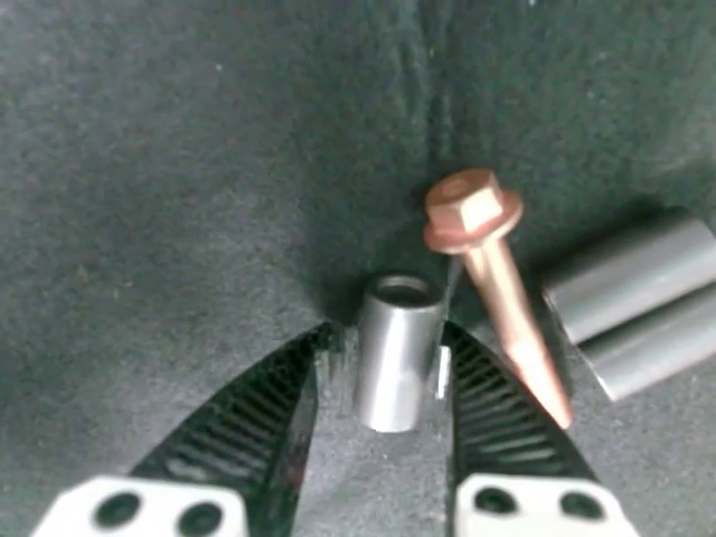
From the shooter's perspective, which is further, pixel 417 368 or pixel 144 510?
pixel 417 368

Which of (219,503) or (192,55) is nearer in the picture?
(219,503)

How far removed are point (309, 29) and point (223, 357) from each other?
91 mm

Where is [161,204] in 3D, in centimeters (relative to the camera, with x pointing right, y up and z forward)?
(-4.9, 1.5, 13.1)

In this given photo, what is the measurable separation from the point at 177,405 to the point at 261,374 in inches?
2.31

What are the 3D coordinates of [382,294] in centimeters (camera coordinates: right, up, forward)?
(0.7, -0.8, 12.2)

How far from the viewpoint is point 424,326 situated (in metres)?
0.12

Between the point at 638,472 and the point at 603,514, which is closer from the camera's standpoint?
the point at 603,514

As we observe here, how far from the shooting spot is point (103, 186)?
0.421 feet

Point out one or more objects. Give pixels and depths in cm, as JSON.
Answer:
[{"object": "bolt", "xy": [495, 293], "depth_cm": 12.9}, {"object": "sleeve", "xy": [397, 358], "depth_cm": 12.1}]

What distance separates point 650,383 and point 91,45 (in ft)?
0.52

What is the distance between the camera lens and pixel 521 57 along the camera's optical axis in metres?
0.12

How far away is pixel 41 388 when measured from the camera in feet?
0.49

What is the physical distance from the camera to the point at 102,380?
149 mm

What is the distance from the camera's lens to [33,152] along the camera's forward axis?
12.5cm

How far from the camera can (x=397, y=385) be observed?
123 mm

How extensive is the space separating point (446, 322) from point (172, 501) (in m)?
0.08

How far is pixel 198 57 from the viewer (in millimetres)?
119
